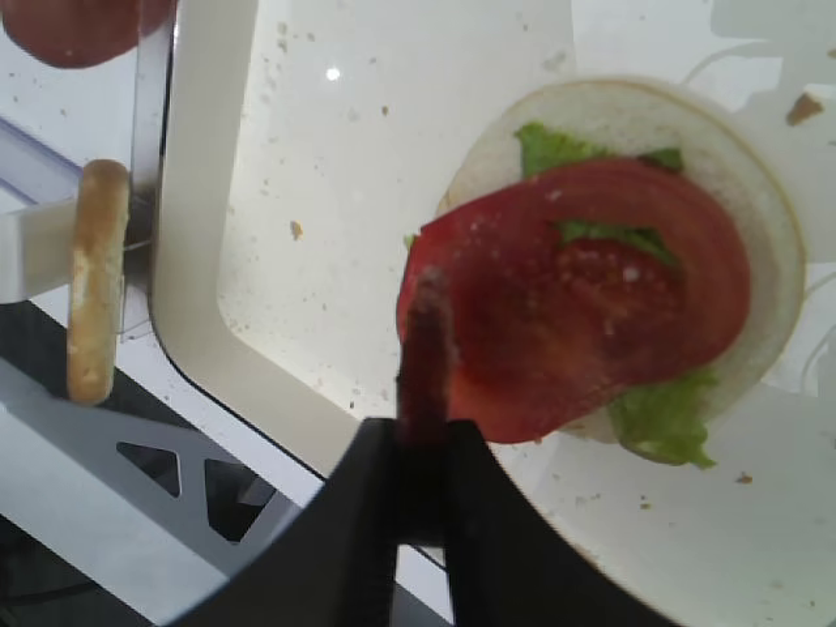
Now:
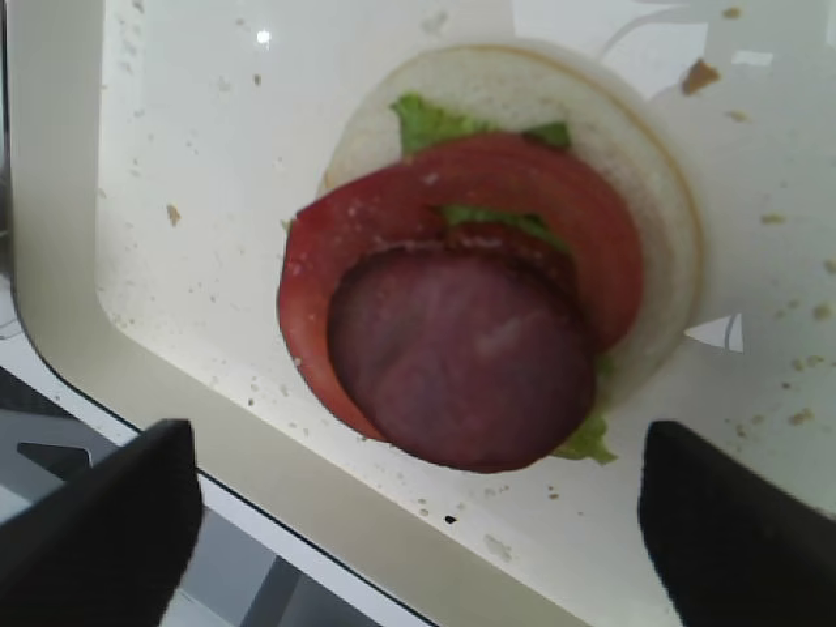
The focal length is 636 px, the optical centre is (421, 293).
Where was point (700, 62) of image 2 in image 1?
[805, 95]
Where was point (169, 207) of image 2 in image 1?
[292, 223]
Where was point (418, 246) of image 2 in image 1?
[534, 260]
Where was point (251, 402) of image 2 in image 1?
[352, 405]
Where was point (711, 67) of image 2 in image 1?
[815, 100]
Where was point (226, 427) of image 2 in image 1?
[329, 427]
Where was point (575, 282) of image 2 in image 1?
[685, 293]
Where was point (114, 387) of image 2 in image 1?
[230, 386]
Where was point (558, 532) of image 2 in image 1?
[648, 541]
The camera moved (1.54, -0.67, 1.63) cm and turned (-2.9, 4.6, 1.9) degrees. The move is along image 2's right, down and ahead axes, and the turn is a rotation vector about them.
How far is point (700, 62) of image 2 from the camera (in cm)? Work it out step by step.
Same point in image 1: (805, 95)
Lens distortion: small
Without the rotation = (805, 95) rotated by (2.9, -4.6, -1.9) degrees = (737, 57)
Shift in x = 737 − 700 = 37 px
Pixels from centre = 737 − 421 = 316 px
Depth = (focal length × move right − pixels from centre × move ahead) ÷ shift = (636 × 1.54 − 316 × 1.63) ÷ 37 = (979.44 − 515.08) ÷ 37 = 464.36 ÷ 37 = 12.6 cm
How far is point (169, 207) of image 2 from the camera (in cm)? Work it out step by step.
Same point in image 1: (292, 223)
Lens distortion: small
Without the rotation = (292, 223) rotated by (2.9, -4.6, -1.9) degrees = (234, 194)
Shift in x = 234 − 169 = 65 px
Pixels from centre = 234 − 421 = -187 px
Depth = (focal length × move right − pixels from centre × move ahead) ÷ shift = (636 × 1.54 − (-187) × 1.63) ÷ 65 = (979.44 − (-304.81)) ÷ 65 = 1284.25 ÷ 65 = 19.8 cm
